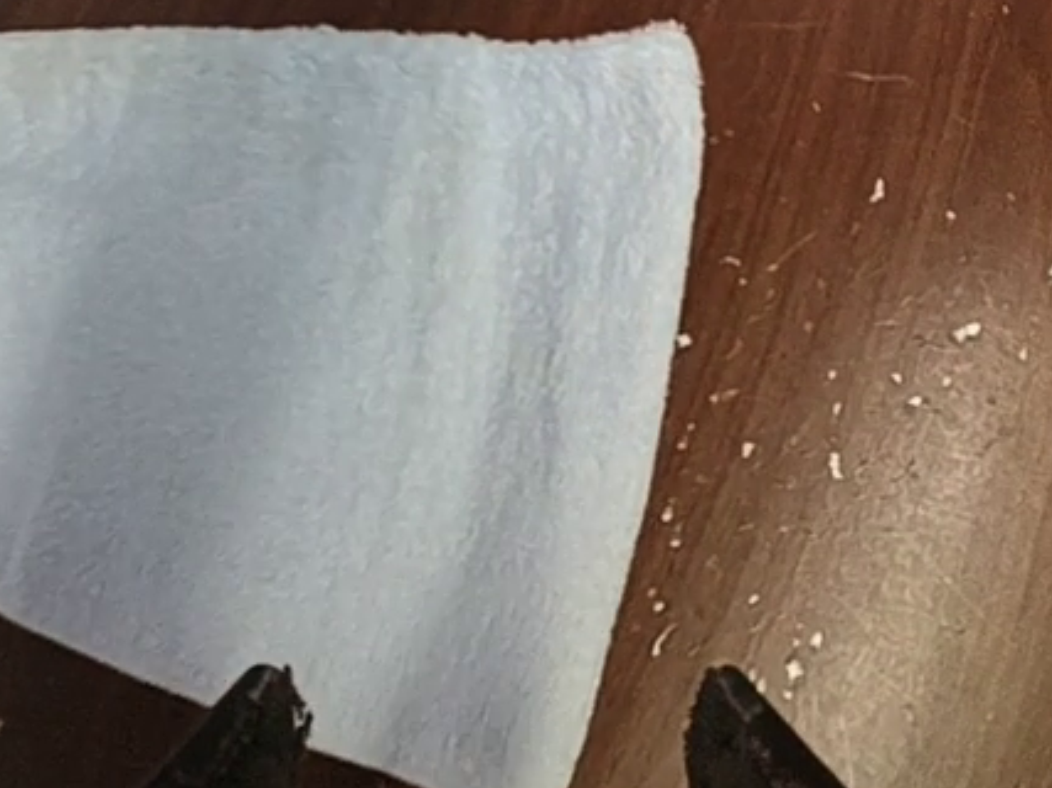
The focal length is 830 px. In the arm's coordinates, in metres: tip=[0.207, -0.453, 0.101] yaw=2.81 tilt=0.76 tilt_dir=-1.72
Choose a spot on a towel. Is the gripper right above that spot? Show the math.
Towel: at (227, 350)
Spot straight below the gripper: (549, 647)
Offset right in the picture ≈ -0.078 m
Offset up in the picture ≈ 0.066 m
Picture right, in the arm's axes = (cos(yaw), sin(yaw)) = (cos(2.81), sin(2.81)) = (-0.946, 0.326)
Picture up, in the arm's axes = (-sin(yaw), cos(yaw)) = (-0.326, -0.946)
Move = offset right × picture right + offset up × picture up = -0.078 × (-0.946, 0.326) + 0.066 × (-0.326, -0.946) = (0.052, -0.088) m
New position = tip + move = (0.207, -0.453) + (0.052, -0.088) = (0.259, -0.541) m
Distance to move = √(0.052² + (-0.088)²) = 0.102 m
Lined up (within 0.02 m)? 0.102 ≥ 0.02, so no
